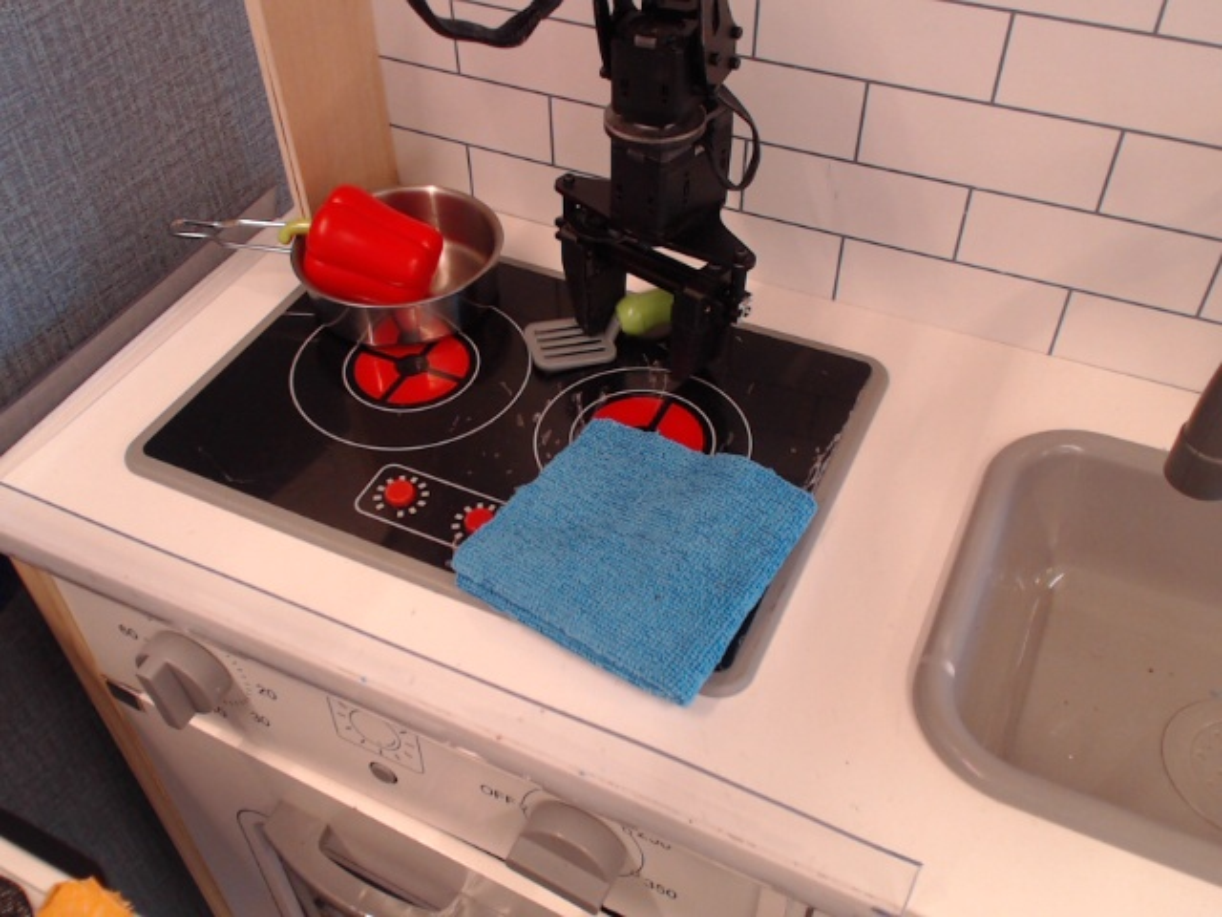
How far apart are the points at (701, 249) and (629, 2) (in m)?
0.10
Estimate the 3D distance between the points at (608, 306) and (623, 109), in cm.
11.4
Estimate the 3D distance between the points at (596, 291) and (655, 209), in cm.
7.0
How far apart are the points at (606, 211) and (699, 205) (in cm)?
3.9
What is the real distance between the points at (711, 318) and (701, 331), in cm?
0.7
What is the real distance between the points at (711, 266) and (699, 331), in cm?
2.7
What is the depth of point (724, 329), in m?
0.50
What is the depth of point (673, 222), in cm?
46.8
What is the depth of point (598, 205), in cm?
48.6
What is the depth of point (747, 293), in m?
0.47
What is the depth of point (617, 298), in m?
0.54
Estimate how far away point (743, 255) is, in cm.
46.0
